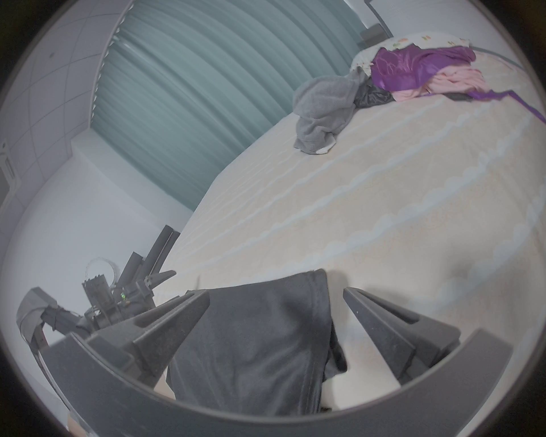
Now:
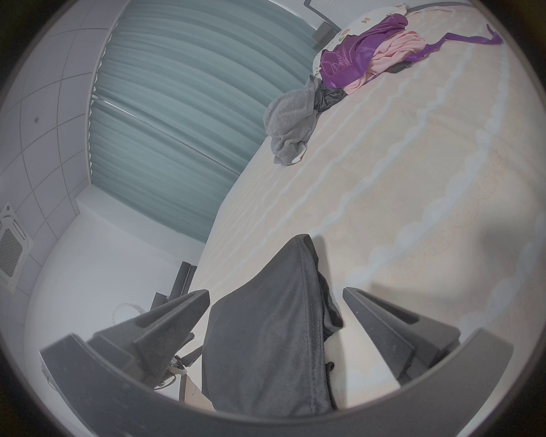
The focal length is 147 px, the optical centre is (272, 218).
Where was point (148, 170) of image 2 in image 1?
[150, 123]
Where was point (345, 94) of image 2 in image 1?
[393, 99]
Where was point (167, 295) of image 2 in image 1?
[144, 256]
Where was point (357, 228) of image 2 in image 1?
[398, 263]
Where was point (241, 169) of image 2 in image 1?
[248, 143]
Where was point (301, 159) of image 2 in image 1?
[328, 151]
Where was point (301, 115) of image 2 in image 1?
[339, 104]
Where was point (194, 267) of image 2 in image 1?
[176, 233]
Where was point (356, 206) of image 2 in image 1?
[400, 235]
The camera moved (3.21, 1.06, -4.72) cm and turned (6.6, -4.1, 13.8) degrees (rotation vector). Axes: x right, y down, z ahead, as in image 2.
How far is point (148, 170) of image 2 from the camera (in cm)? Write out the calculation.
Match in image 1: (150, 123)
Lens distortion: too large to triangulate
Depth by eye ≈ 158.0 cm
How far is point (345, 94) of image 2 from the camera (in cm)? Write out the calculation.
Match in image 1: (393, 99)
Lens distortion: too large to triangulate
Depth by eye ≈ 26.8 cm
